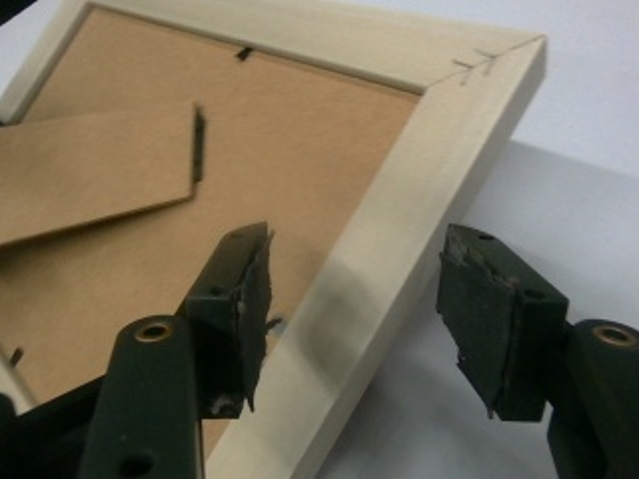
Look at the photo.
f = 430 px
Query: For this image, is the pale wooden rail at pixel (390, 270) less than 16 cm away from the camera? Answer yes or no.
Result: Yes
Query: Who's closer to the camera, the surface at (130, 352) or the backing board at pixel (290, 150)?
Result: The surface at (130, 352)
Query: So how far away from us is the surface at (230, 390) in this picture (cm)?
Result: About 7.7 cm
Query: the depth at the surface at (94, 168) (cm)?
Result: About 17.9 cm
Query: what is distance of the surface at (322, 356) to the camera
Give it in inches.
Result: About 5.0 in
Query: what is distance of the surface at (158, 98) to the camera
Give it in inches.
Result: About 7.8 in
